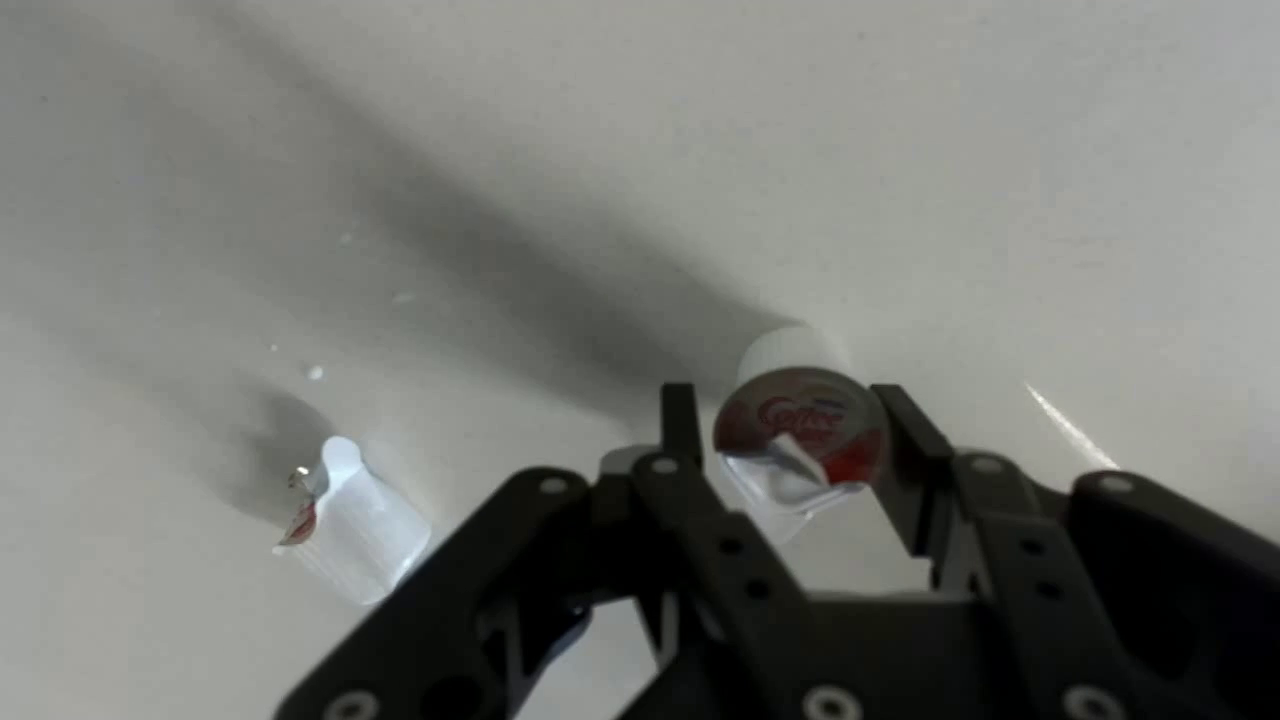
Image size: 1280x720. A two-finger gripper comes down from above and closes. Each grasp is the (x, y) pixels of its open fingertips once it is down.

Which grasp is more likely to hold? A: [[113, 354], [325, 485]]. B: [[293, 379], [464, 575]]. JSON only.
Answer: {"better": "B", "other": "finger_hits_object"}

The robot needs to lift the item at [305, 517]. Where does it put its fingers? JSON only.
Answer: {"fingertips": [[259, 445], [456, 559]]}

